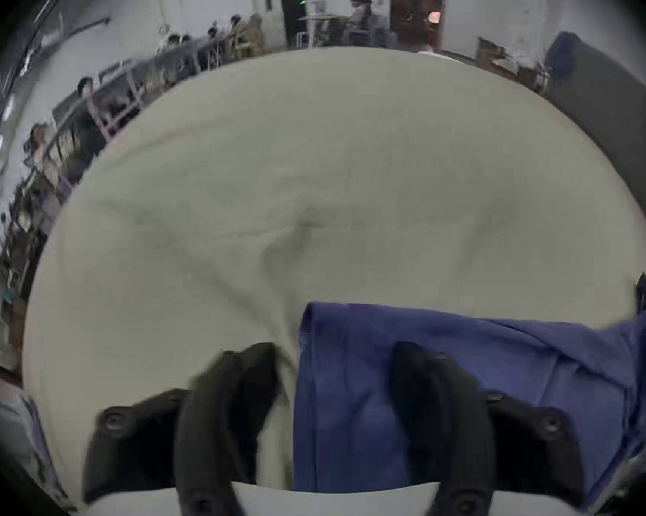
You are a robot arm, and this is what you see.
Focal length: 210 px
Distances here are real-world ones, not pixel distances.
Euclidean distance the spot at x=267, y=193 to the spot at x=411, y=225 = 11.2 cm
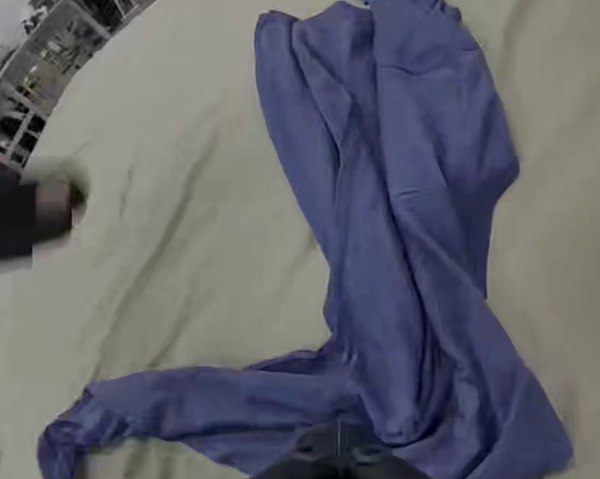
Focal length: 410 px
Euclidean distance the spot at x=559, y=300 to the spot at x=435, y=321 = 7.5 cm
